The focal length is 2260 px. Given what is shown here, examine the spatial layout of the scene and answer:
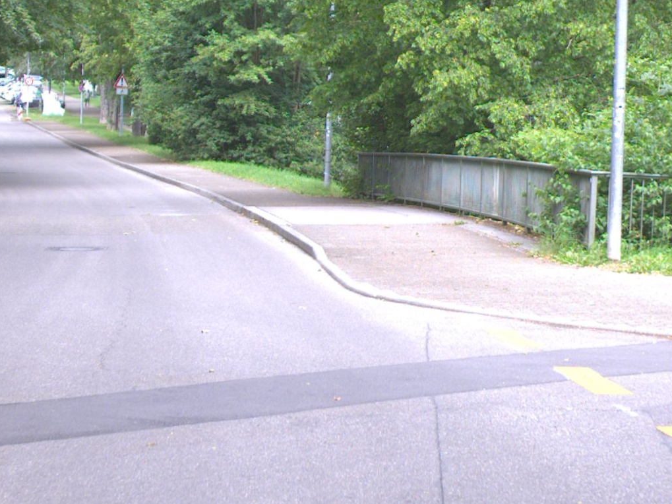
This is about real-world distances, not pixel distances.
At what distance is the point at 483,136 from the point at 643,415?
85.1 feet

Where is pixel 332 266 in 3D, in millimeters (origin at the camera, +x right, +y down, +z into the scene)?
(-45, 155, 25110)

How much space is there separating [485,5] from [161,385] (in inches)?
1045

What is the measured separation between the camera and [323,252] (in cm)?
2723

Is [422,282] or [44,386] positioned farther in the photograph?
[422,282]

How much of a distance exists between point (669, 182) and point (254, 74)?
5173 cm

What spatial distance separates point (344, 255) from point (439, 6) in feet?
47.9

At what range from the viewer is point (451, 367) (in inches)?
590

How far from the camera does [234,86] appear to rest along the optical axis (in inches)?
3090

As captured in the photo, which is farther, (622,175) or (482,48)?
(482,48)

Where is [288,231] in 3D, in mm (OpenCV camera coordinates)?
(-679, -282, 32146)

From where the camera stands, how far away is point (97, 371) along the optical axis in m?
14.6

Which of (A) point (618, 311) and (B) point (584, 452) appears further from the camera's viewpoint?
(A) point (618, 311)

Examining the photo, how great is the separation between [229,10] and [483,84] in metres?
39.0

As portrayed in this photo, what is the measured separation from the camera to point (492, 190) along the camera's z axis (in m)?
35.5

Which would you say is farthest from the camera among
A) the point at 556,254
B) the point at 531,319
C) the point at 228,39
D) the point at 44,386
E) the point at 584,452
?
the point at 228,39

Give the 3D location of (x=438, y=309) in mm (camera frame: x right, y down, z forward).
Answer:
(891, 491, 19542)

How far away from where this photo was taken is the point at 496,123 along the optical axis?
4004 centimetres

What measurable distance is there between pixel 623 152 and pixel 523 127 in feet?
38.8

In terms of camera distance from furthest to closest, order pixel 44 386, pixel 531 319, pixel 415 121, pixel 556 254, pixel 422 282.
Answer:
pixel 415 121
pixel 556 254
pixel 422 282
pixel 531 319
pixel 44 386

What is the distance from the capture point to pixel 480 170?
121ft

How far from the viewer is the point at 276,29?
76.1 meters

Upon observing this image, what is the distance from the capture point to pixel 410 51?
138ft
